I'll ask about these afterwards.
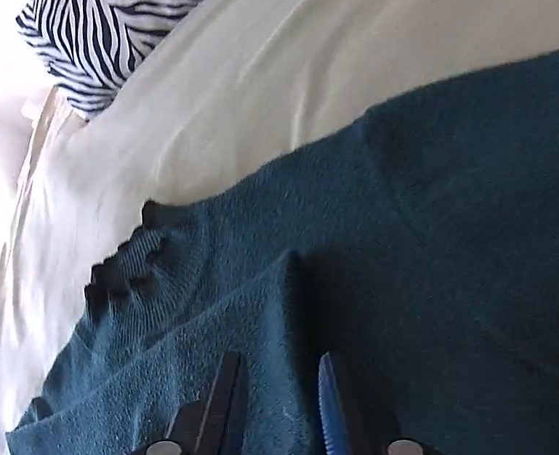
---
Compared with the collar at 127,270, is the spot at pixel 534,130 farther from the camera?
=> No.
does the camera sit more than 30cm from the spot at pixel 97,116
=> Yes.
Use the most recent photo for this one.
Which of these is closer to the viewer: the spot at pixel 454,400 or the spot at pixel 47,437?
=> The spot at pixel 454,400.
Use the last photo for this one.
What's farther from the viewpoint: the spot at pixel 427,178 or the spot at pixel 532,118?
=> The spot at pixel 427,178.
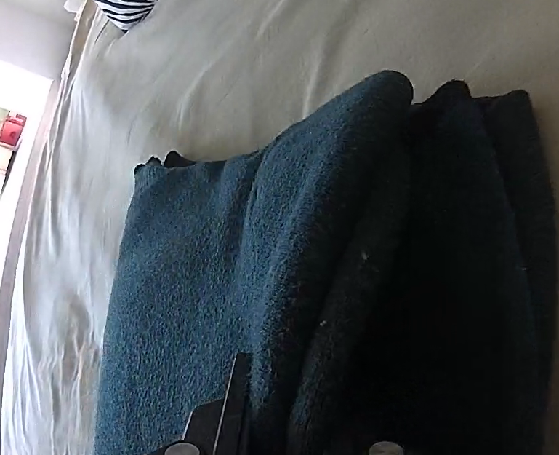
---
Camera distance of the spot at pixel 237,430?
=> Approximately 8.6cm.
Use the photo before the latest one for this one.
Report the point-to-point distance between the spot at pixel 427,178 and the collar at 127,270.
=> Approximately 21.3cm.
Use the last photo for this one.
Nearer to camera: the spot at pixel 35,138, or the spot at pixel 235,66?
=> The spot at pixel 235,66.
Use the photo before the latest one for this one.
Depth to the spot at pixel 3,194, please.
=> Approximately 177.0cm.
